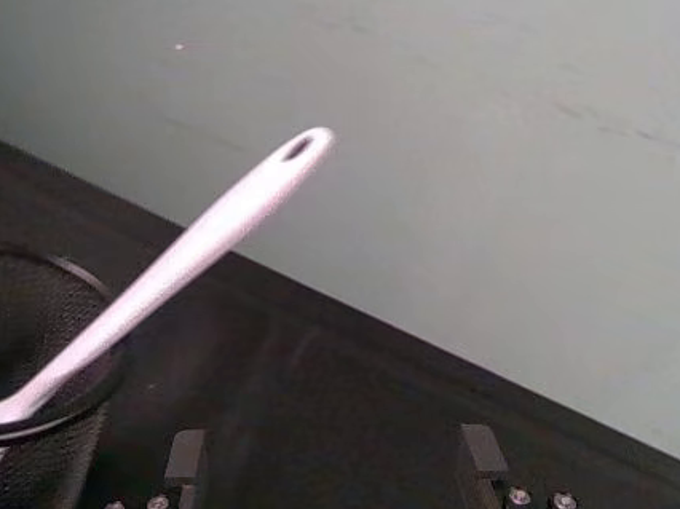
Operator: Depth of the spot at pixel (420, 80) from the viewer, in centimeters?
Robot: I'd say 67.5 centimeters.
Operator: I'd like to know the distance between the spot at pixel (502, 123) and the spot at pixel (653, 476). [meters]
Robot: Straight line: 0.379 meters.
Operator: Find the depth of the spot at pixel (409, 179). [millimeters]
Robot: 725 millimeters from the camera.
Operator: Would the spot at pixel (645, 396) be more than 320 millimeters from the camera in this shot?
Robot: Yes.
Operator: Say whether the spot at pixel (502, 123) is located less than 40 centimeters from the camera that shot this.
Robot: No.
